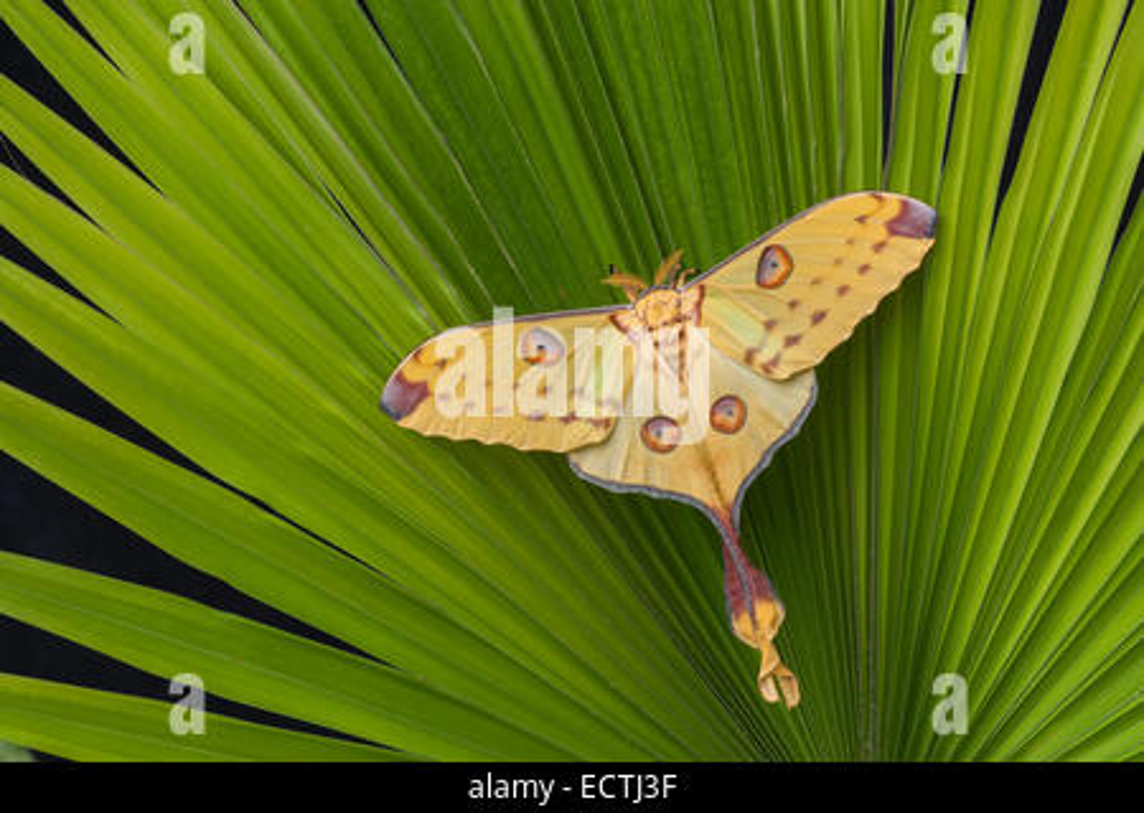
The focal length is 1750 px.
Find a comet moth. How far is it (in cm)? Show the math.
Pixel: (677, 374)
Edges: (402, 425), (931, 242)
Apparent span = sqrt((931 - 402)**2 + (425 - 242)**2) = 560 px
Physical span ~ 17.0 cm
Depth = focal length * physical span / apparent span = 1750 * 17.0 / 560 = 53.1 cm
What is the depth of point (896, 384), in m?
0.540
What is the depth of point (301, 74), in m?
0.550
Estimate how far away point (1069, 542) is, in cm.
53.7
